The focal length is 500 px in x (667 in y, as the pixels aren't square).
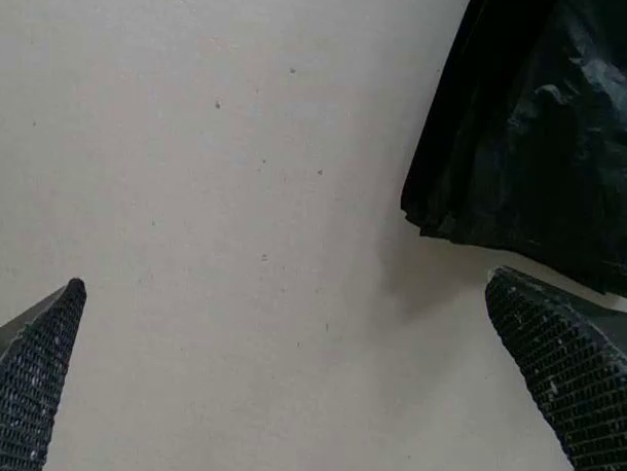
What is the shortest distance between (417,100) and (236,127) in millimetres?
140

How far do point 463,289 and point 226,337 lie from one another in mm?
205

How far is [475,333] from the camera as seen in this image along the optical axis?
460 millimetres

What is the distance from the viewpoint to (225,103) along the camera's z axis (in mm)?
379

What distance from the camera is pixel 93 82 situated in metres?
0.361

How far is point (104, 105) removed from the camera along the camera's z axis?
36.7 centimetres

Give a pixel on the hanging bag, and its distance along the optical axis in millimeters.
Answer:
(606,108), 359 millimeters

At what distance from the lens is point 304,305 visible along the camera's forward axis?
43.0 centimetres

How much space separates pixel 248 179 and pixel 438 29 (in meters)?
0.165

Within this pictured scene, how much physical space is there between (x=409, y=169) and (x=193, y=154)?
171 mm

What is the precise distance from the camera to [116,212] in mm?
388

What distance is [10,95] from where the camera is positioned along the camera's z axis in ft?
1.163

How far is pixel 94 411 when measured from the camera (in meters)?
0.430

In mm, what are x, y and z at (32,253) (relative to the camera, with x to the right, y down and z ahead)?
(-232, 11, 386)

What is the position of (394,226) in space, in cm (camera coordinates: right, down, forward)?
(6.4, -0.5, 42.4)
